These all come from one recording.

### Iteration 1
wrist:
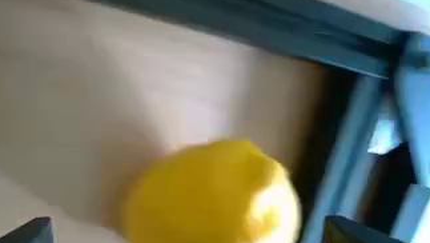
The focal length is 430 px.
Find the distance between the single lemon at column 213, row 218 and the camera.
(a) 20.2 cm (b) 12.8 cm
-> (b)

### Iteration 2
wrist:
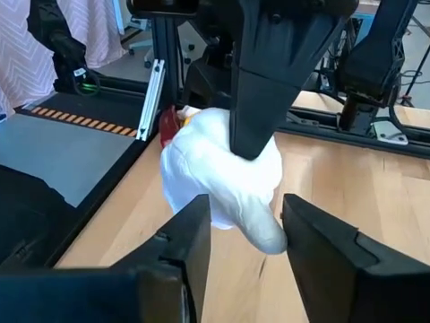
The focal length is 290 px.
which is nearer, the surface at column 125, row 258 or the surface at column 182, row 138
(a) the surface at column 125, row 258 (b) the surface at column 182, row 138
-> (a)
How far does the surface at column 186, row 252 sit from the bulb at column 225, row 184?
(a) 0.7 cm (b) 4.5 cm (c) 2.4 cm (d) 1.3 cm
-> (b)
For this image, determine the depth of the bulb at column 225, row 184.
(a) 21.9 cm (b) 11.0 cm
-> (b)
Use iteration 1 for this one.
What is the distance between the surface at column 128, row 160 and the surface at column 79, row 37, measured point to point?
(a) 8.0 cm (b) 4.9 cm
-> (b)
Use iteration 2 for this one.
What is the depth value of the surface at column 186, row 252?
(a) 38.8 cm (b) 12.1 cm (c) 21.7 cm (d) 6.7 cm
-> (d)
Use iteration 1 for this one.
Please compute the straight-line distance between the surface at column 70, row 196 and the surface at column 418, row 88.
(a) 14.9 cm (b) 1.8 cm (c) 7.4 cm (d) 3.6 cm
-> (a)
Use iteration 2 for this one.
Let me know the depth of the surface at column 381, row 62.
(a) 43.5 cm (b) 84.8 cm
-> (a)
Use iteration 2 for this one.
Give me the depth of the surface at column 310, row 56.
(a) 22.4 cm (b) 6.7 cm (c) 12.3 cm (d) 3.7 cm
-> (c)
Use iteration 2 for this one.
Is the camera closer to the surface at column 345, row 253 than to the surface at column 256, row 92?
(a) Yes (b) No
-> (a)
